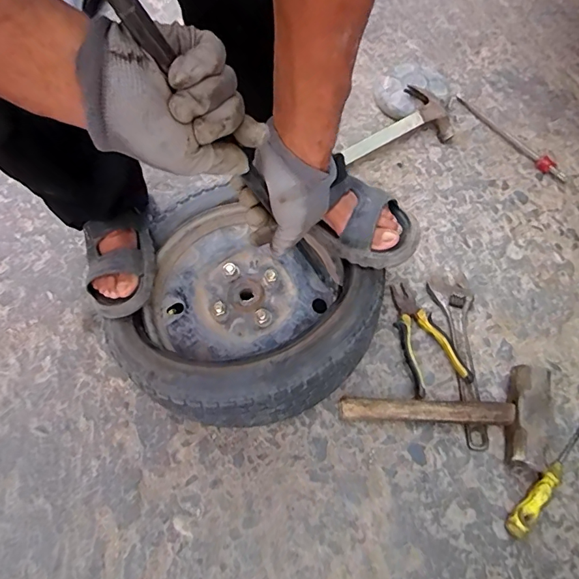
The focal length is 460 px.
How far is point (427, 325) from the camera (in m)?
0.714
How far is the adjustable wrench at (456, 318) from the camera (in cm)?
71.2
